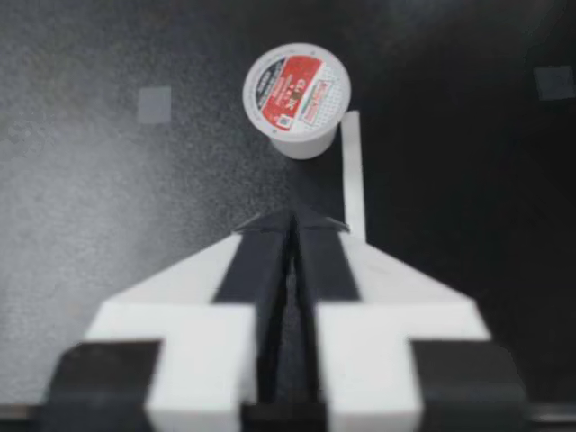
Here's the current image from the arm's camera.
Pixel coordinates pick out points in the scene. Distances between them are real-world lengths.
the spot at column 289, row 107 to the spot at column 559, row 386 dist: 0.177 meters
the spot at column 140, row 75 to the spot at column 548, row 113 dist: 0.215 meters
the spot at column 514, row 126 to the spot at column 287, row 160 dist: 0.117 meters
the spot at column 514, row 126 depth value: 0.291 meters
